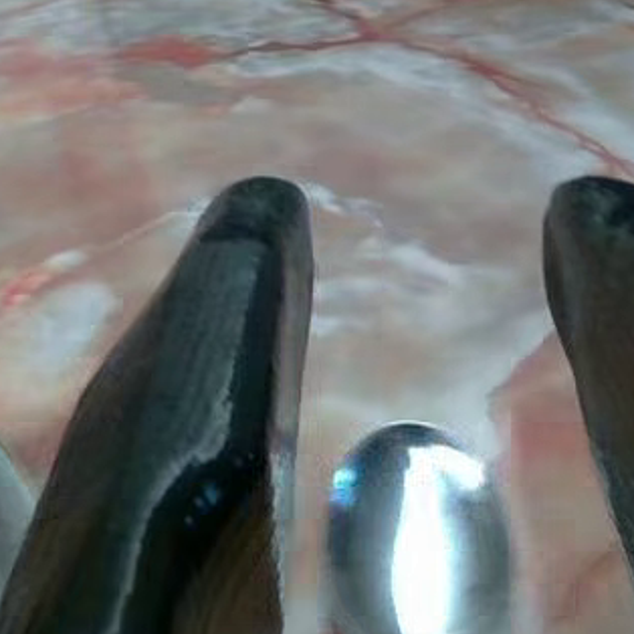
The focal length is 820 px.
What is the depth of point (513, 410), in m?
0.22
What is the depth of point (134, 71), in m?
0.45
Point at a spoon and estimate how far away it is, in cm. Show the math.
Pixel: (416, 556)
Edge pixels: (330, 567), (509, 567)
Span in pixels = 509 − 330 = 179 px
Actual span ≈ 3.8 cm
Depth = focal length × actual span ÷ span in pixels = 820 × 3.8 ÷ 179 = 17.4 cm
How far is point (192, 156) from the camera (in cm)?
35.8
